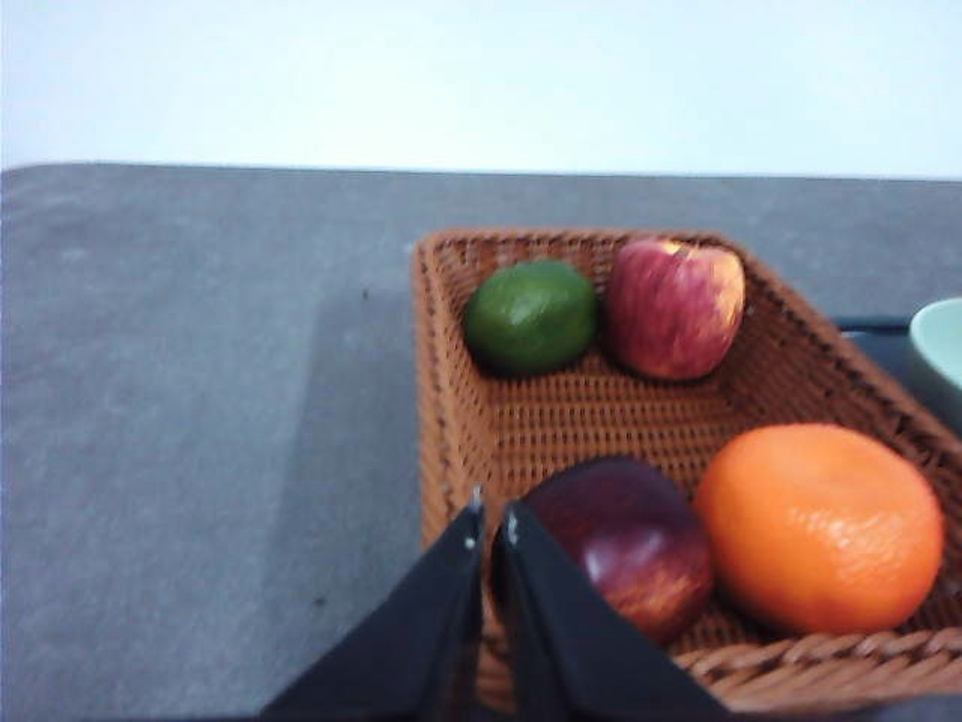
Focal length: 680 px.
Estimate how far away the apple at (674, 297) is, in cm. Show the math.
Physical span ≈ 6.9 cm
Opposite edges: (661, 378), (684, 244)
Apparent span = √((684 − 661)² + (378 − 244)²) = 136 px
Distance from the camera = focal length × physical span / apparent span = 680 × 6.9 / 136 = 34.5 cm
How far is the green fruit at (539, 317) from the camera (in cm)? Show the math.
Physical span ≈ 7.0 cm
Opposite edges: (465, 317), (597, 317)
Apparent span = 597 − 465 = 132 px
Distance from the camera = focal length × physical span / apparent span = 680 × 7.0 / 132 = 36.1 cm
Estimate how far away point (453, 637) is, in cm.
8.4
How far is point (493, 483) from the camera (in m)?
0.292
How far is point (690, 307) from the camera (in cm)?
33.4
